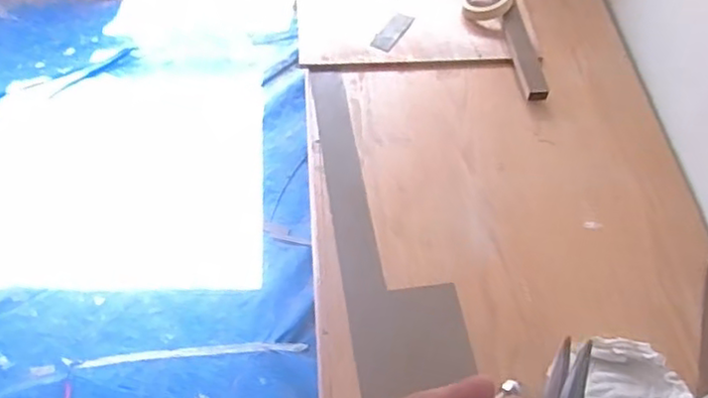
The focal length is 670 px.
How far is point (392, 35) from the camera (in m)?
1.320
